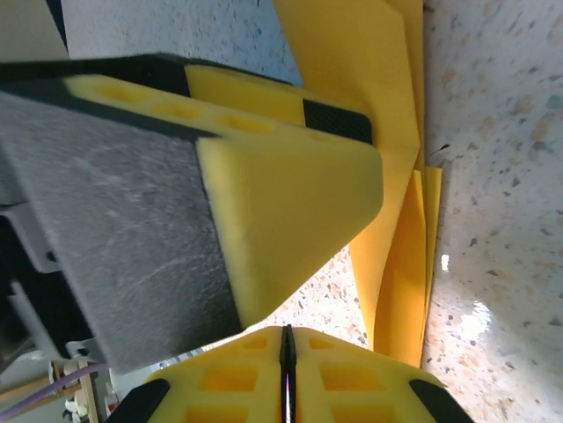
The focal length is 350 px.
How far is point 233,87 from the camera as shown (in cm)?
10.5

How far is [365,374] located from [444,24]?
0.088m

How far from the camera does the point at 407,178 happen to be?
101 mm

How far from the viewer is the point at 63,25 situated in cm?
54.0

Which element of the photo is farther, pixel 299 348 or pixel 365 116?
pixel 365 116

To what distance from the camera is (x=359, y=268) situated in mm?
125

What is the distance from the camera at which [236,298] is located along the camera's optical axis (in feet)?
0.199

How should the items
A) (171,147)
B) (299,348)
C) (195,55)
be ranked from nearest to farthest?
(171,147) < (299,348) < (195,55)

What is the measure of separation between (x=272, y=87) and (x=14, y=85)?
6.9cm

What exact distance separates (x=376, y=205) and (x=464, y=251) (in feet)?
0.125

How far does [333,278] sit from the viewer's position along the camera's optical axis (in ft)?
0.460

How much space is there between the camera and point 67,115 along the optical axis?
0.049m

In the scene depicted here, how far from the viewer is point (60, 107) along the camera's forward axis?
0.049 meters

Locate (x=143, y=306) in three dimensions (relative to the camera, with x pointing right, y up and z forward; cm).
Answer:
(-2.6, -1.7, 6.3)

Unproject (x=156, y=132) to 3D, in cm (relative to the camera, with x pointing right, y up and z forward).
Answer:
(-1.8, 1.2, 4.9)

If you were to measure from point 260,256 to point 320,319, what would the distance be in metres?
0.103

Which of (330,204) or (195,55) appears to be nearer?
(330,204)
